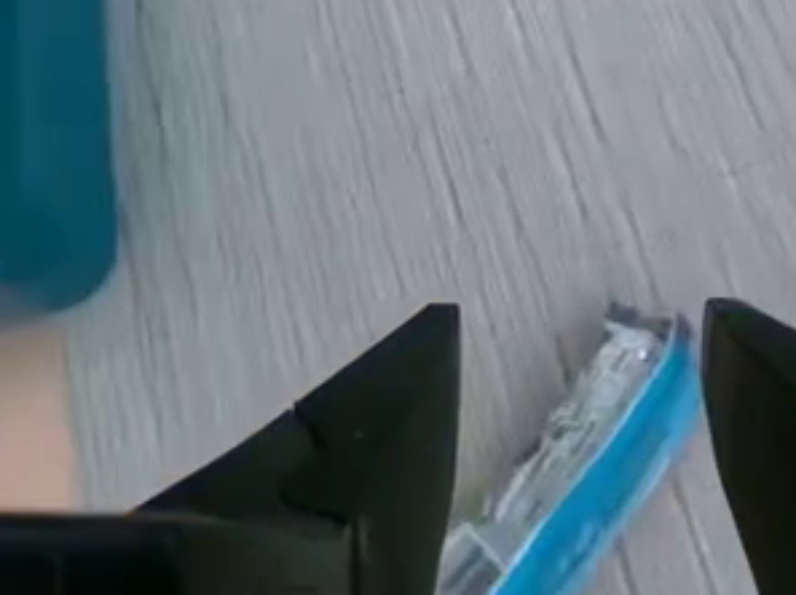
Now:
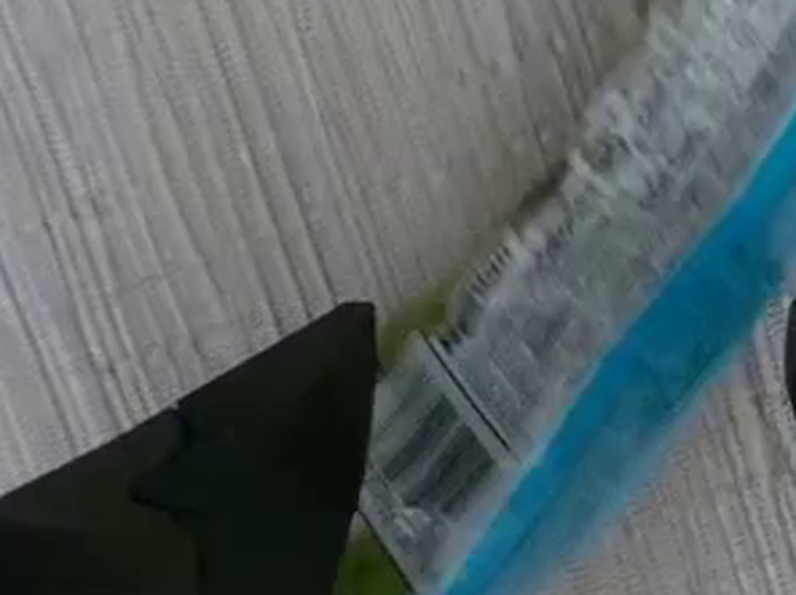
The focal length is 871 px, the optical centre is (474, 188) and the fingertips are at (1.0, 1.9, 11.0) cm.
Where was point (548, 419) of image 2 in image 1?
[528, 554]
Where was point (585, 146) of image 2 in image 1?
[549, 430]
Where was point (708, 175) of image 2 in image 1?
[597, 439]
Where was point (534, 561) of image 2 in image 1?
out of view
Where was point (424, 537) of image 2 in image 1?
out of view
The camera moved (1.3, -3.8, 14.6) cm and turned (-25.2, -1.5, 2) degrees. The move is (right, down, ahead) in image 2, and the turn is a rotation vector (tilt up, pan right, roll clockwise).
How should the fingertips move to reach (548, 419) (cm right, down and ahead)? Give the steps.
Match in image 1: (528, 554)
Lens distortion: small
Without the rotation = (528, 554) rotated by (25.2, 1.5, -2) degrees = (552, 149)
Parallax in y = 149 - 419 = -270 px
Pixels from centre = 149 - 188 = -39 px
Depth = (focal length · move down - pixels from centre · move ahead) / parallax = (871 · (-3.8) - (-39) · 14.6) / (-270) = (-3309.8 - (-569.4)) / (-270) = -2740.4 / (-270) = 10.1 cm
Right of the camera = (x - centre x) · depth / focal length = (548 - 474) · 10.1 / 871 = 0.9 cm
Down from the camera = (y - centre y) · depth / focal length = (419 - 188) · 10.1 / 871 = 2.7 cm
From the fingertips = (right, down, depth) - fingertips = (0.9, 2.7, 10.1) - (1.0, 1.9, 11.0) = (-0.1, 0.8, -0.9) cm
Between the fingers? yes
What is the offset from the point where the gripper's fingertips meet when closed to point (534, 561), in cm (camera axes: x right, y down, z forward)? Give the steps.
Match in image 1: out of view, so can't triangulate
Depth ≈ 11.3 cm
Right of the camera = (x - centre x) · depth / focal length = (534 - 474) · 11.3 / 871 = 0.8 cm
Down from the camera = (y - centre y) · depth / focal length = (561 - 188) · 11.3 / 871 = 4.8 cm
From the fingertips = (right, down, depth) - fingertips = (0.8, 4.8, 11.3) - (1.0, 1.9, 11.0) = (-0.2, 2.9, 0.3) cm
Between the fingers? no
